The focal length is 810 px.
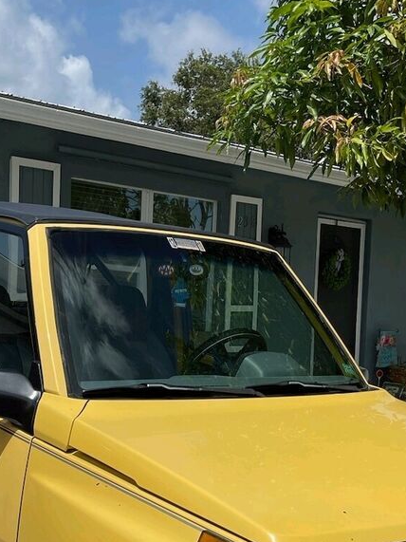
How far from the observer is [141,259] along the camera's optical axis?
328 cm

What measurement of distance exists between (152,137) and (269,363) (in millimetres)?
6191

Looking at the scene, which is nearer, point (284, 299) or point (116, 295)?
point (116, 295)

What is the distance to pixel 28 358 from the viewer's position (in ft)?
9.70

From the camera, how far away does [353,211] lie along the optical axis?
12.3 metres

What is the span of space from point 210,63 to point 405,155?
33.4 m

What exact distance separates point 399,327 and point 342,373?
9.97 metres

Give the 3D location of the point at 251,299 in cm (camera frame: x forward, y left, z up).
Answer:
(363, -22, -13)

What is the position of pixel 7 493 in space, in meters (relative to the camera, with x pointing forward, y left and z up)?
(2.69, 0.67, -0.76)

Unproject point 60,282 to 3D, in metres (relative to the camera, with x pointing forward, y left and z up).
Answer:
(2.95, 0.52, -0.04)

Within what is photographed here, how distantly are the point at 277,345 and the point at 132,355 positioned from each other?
811 millimetres

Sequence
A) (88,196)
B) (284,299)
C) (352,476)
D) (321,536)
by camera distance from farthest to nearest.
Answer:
(88,196) > (284,299) > (352,476) > (321,536)

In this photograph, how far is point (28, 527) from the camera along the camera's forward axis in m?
2.56

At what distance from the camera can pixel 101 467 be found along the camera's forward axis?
235 centimetres

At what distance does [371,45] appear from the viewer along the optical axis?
5777 mm

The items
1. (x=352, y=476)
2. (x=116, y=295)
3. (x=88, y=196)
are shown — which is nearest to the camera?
(x=352, y=476)

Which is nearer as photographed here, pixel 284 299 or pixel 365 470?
pixel 365 470

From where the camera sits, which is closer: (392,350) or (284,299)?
(284,299)

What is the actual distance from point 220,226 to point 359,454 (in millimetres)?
8183

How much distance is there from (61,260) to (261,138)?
4441mm

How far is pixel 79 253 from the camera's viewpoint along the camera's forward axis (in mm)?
3097

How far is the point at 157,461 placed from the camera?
2.22 meters

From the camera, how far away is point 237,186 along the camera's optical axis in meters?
10.8
